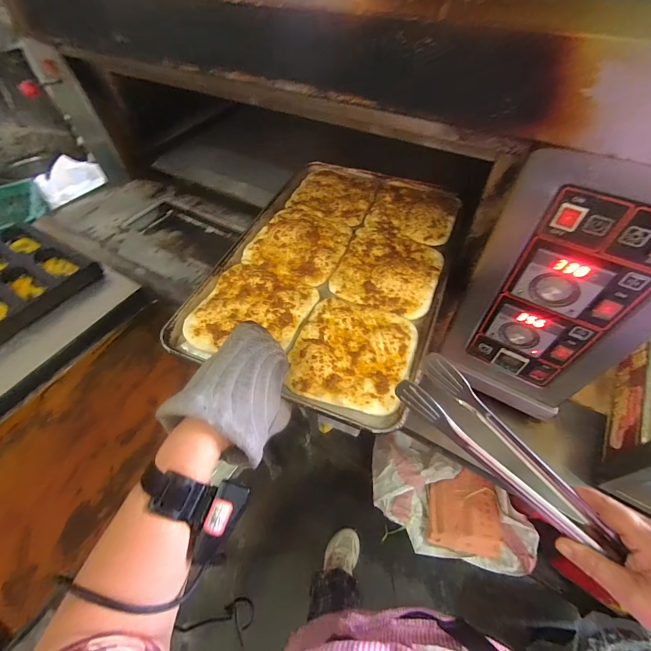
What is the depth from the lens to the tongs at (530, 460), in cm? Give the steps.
Edge pixels: (404, 380), (623, 562)
True span across the view ≈ 29.5 cm
Apparent span = √((623 − 404)² + (562 − 380)²) = 285 px
Focal length ≈ 330 px
Distance = focal length × true span / apparent span = 330 × 29.5 / 285 = 34.2 cm
